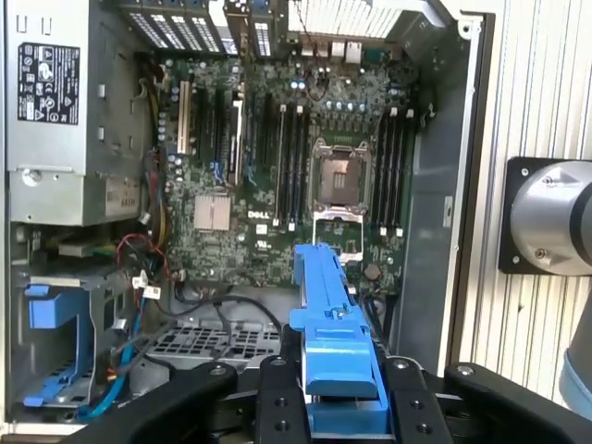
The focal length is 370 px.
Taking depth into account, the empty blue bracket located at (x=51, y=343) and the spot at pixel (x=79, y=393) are 6.5 cm apart.
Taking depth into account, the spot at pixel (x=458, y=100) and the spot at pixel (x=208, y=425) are 36.3 cm apart.
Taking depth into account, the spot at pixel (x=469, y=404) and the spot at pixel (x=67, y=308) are 37.5 cm apart.
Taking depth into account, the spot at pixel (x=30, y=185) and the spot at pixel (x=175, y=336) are 23.8 cm apart.
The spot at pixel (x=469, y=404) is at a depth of 10.7 cm.
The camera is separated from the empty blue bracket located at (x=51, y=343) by 38.7 cm.
